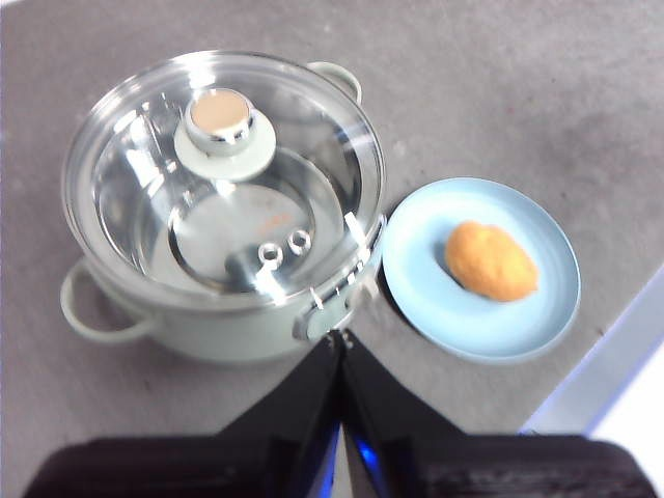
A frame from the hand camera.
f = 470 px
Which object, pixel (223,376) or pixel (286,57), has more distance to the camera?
Pixel (286,57).

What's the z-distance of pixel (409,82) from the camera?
About 62.0 cm.

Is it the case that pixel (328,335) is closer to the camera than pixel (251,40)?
Yes.

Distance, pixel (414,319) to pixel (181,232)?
About 23.9 cm.

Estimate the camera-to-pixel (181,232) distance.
About 45.1 cm.

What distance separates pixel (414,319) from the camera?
About 45.5 cm.

